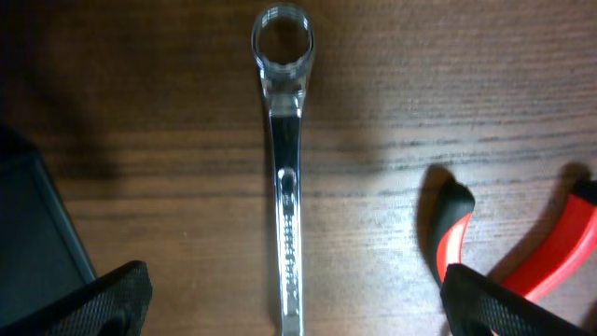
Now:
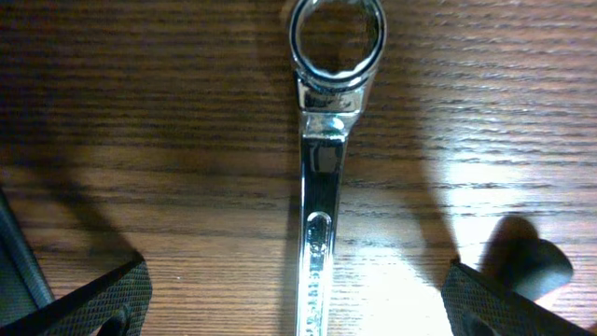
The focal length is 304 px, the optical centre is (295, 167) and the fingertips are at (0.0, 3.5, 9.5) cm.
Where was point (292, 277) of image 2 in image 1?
[273, 227]
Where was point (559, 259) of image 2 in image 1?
[468, 198]
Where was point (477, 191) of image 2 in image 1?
[404, 149]
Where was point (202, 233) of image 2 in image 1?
[202, 196]
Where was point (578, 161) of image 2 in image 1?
[473, 121]
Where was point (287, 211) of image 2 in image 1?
[265, 172]
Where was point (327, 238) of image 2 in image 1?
[295, 194]
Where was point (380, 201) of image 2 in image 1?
[334, 160]
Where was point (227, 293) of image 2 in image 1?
[224, 245]
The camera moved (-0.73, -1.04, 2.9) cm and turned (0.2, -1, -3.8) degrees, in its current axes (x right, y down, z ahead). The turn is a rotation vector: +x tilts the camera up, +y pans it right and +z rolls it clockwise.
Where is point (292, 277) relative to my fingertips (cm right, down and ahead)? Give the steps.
In image 1: (273, 227)
Lens distortion: small
With the camera's turn undone = (273, 227) rotated by (-0.2, 1, 3.8) degrees = (274, 227)
Parallax in y = 227 - 277 = -50 px
Pixels from centre = 227 - 167 = 60 px
Depth = (focal length * move down - pixels from centre * move ahead) / parallax = (304 * (-1.04) - 60 * 2.9) / (-50) = (-316.16 - 174) / (-50) = -490.16 / (-50) = 9.8 cm
Right of the camera = (x - centre x) * depth / focal length = (292 - 295) * 9.8 / 304 = -0.1 cm
Down from the camera = (y - centre y) * depth / focal length = (277 - 167) * 9.8 / 304 = 3.5 cm
Offset = (right, down, depth) - fingertips = (-0.1, 3.5, 9.8) - (0.0, 3.5, 9.5) = (-0.1, 0.0, 0.3) cm
Between the fingers? yes
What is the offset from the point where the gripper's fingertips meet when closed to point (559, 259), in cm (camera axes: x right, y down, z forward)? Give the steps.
In image 1: (468, 198)
Lens distortion: small
With the camera's turn undone = (468, 198) rotated by (-0.2, 1, 3.8) degrees = (473, 211)
Parallax in x = 473 - 559 = -86 px
Pixels from centre = 473 - 295 = 178 px
Depth = (focal length * move right - pixels from centre * move ahead) / parallax = (304 * (-0.73) - 178 * 2.9) / (-86) = (-221.92 - 516.2) / (-86) = -738.12 / (-86) = 8.6 cm
Right of the camera = (x - centre x) * depth / focal length = (559 - 295) * 8.6 / 304 = 7.5 cm
Down from the camera = (y - centre y) * depth / focal length = (259 - 167) * 8.6 / 304 = 2.6 cm
Offset = (right, down, depth) - fingertips = (7.5, 2.6, 8.6) - (0.0, 3.5, 9.5) = (7.5, -0.9, -0.9) cm
Between the fingers? no
